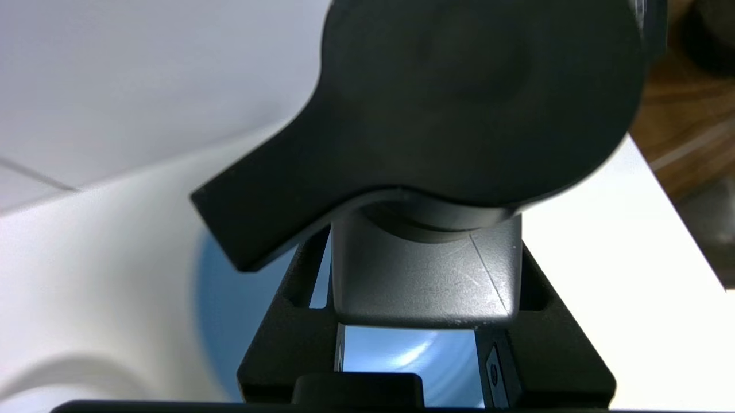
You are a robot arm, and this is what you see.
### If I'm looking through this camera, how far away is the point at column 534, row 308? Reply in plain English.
81 mm or so.

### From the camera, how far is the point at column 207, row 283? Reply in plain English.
That's 233 mm.

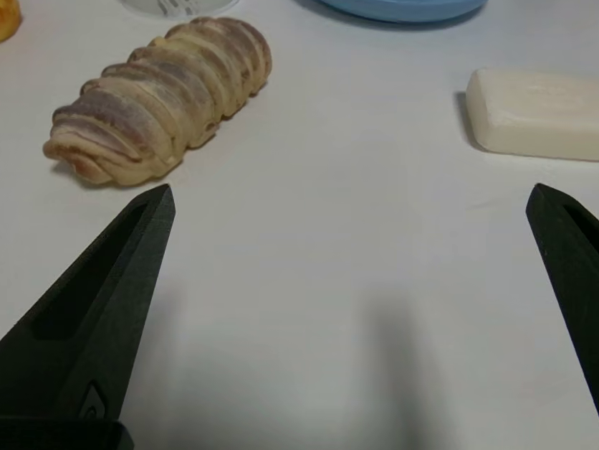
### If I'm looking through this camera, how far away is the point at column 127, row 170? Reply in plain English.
237 mm or so.

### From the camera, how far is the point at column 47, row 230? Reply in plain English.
That's 231 mm.

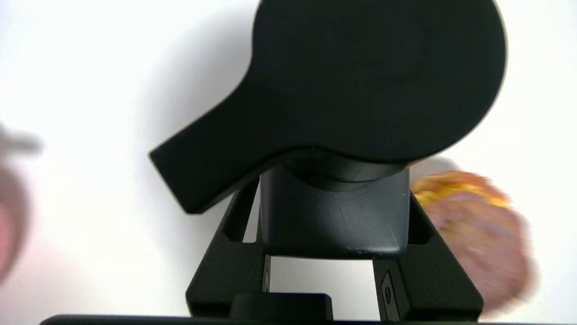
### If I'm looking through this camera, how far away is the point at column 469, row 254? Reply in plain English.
137 mm or so.

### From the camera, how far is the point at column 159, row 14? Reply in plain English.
That's 221 mm.

